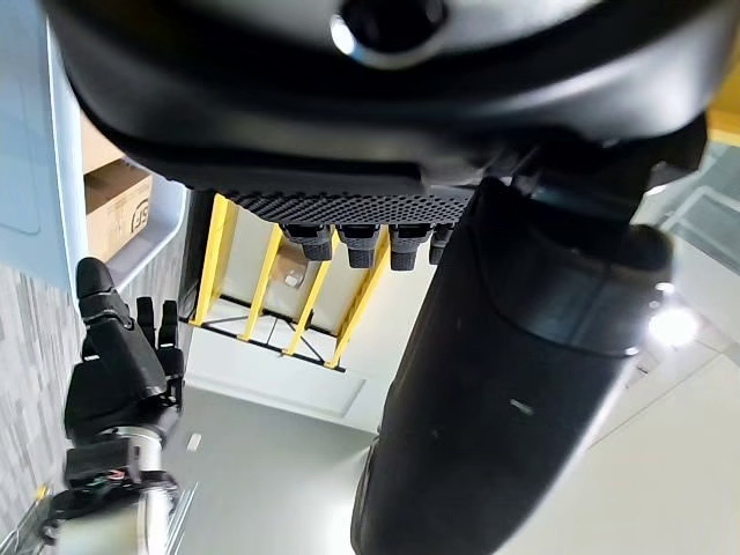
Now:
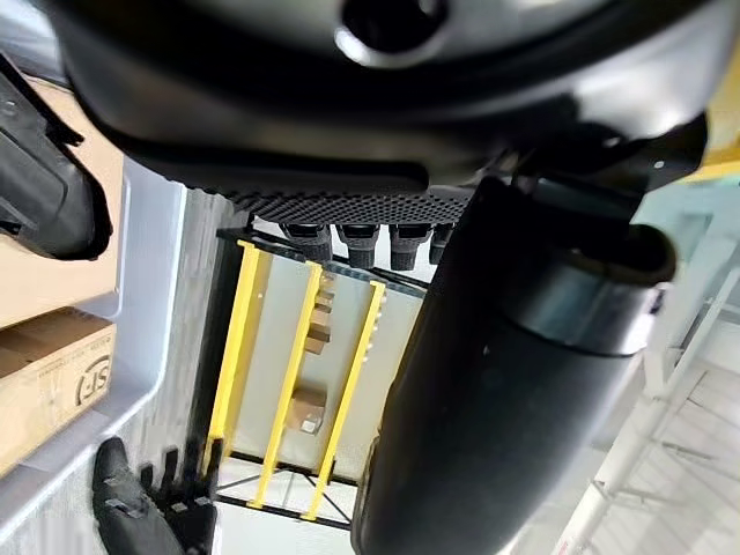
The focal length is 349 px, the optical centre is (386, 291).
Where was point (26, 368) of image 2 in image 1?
[107, 203]
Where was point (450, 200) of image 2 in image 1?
on the gripper
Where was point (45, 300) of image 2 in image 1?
[109, 154]
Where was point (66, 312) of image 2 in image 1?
[120, 164]
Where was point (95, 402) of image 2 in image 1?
[140, 232]
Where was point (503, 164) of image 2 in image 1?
on the gripper
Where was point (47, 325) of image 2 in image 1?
[110, 173]
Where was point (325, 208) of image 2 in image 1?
on the gripper
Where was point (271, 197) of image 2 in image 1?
on the gripper
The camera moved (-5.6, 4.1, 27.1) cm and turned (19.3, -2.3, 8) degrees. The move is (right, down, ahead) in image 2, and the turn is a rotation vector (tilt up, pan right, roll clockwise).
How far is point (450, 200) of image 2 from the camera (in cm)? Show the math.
Same point in image 1: it moves with the camera, so can't triangulate
Depth by eye ≈ 7.2 cm
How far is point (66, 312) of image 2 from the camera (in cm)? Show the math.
Same point in image 1: (120, 164)
Lens distortion: small
With the camera's turn undone = (120, 164) rotated by (-19.3, 2.3, -8) degrees = (146, 322)
Shift in x = 146 - 66 = 80 px
Pixels from centre = 146 - 386 = -240 px
Depth = (focal length · move right - pixels from centre · move ahead) / shift = (349 · (-5.6) - (-240) · 27.1) / 80 = (-1954.4 - (-6504)) / 80 = 4549.6 / 80 = 56.9 cm
